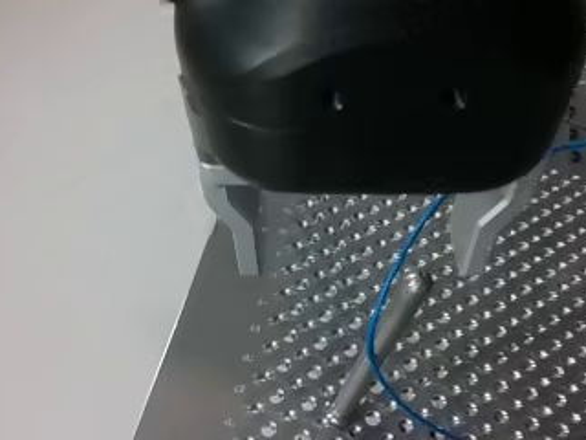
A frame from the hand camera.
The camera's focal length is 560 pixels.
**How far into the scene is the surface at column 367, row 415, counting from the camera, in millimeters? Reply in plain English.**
Looking through the camera, the surface at column 367, row 415 is about 335 millimeters away.

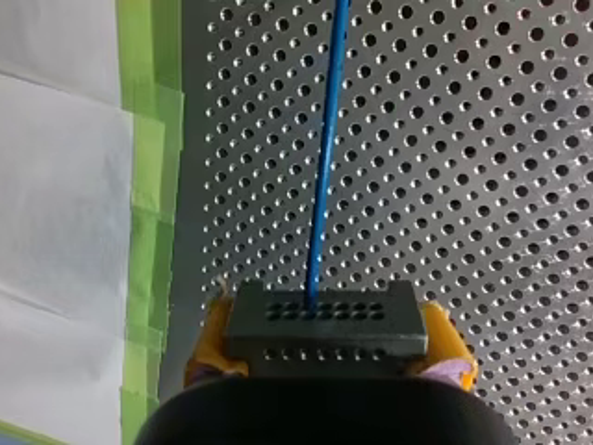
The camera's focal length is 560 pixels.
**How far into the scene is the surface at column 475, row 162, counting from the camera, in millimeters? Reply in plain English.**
Looking through the camera, the surface at column 475, row 162 is about 381 millimeters away.

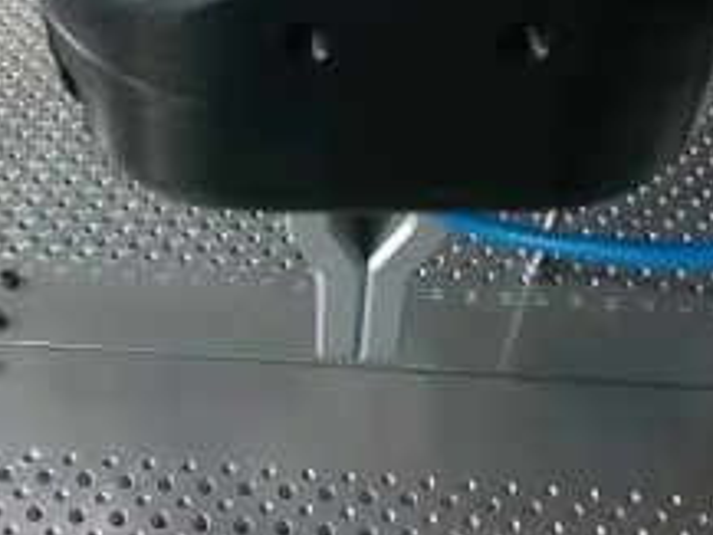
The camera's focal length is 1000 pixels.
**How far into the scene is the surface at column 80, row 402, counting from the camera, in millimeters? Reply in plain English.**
Looking through the camera, the surface at column 80, row 402 is about 513 millimeters away.

